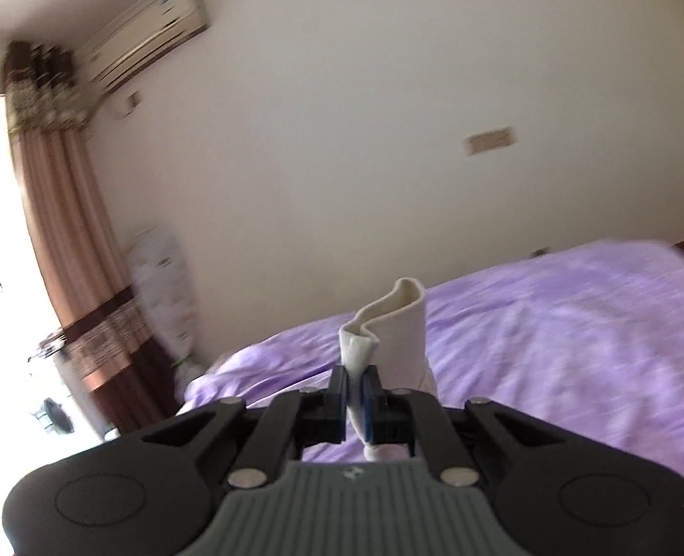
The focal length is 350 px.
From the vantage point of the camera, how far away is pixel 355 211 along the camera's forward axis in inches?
71.82

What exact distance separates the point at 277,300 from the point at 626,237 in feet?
6.753

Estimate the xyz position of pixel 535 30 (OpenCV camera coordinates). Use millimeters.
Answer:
(996, -1310, 1353)

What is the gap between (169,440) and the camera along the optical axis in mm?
69

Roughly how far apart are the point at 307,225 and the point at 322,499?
186.3cm

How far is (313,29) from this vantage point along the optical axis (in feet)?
5.160

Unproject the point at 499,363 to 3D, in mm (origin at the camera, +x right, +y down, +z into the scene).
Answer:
(330, 180, 695)

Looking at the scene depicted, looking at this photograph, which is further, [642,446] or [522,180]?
[522,180]

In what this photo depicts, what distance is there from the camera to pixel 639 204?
4.928ft

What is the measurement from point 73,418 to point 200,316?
110.8cm

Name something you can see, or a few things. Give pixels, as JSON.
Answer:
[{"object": "white shirt", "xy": [397, 331]}]

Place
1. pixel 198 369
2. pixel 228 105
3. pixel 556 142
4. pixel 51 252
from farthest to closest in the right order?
pixel 198 369, pixel 228 105, pixel 556 142, pixel 51 252

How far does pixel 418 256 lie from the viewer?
1831mm

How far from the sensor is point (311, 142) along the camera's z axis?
1.754 meters

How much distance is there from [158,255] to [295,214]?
835 millimetres

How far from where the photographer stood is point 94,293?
1.517 m

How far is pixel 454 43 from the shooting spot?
148.4 centimetres

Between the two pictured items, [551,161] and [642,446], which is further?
[551,161]
